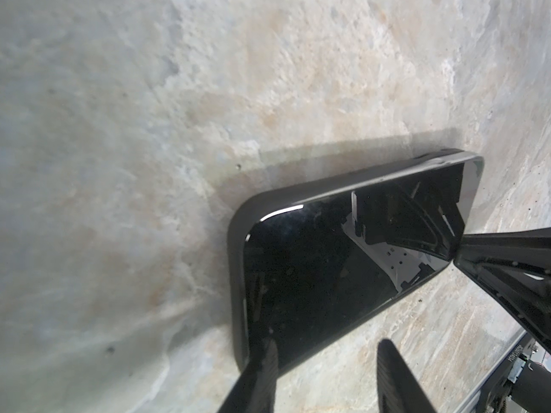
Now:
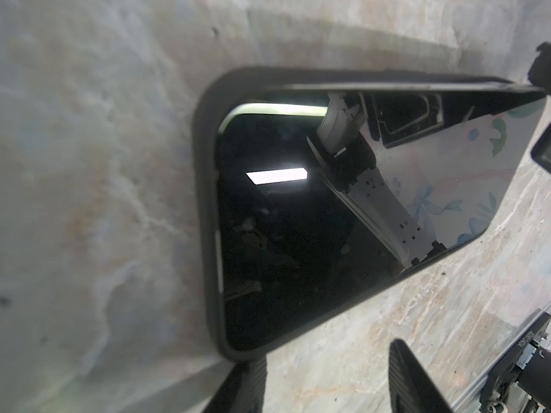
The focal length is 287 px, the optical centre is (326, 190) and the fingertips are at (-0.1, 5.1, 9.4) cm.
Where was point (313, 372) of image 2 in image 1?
[312, 392]
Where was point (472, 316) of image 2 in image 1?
[454, 335]
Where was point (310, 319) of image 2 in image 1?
[308, 348]
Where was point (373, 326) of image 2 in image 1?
[361, 350]
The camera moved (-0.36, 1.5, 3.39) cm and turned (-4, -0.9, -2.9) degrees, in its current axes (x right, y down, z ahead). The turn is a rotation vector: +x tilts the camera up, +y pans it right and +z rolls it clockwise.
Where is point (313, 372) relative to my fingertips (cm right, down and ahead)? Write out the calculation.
Same point in image 1: (312, 392)
Lens distortion: small, but non-square pixels can throw off triangulation
Depth by eye: about 12.0 cm
Right of the camera: about -0.5 cm
Down from the camera: about 7.1 cm
Offset = (right, down, depth) - fingertips = (-0.5, 7.1, 12.0) - (-0.1, 5.1, 9.4) = (-0.4, 2.0, 2.6) cm
Is that point where the fingertips would close? no
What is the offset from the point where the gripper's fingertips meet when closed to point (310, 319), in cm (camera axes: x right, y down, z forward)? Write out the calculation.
Same point in image 1: (308, 348)
Lens distortion: small
Corrected for the turn = (308, 348) rotated by (4, 0.9, 2.9) degrees = (306, 322)
Parallax in x = 306 - 310 = -4 px, too small to triangulate
Depth by eye: about 9.1 cm
Right of the camera: about -0.5 cm
Down from the camera: about 3.8 cm
Offset = (right, down, depth) - fingertips = (-0.5, 3.8, 9.1) - (-0.1, 5.1, 9.4) = (-0.4, -1.3, -0.3) cm
Is that point where the fingertips would close? maybe
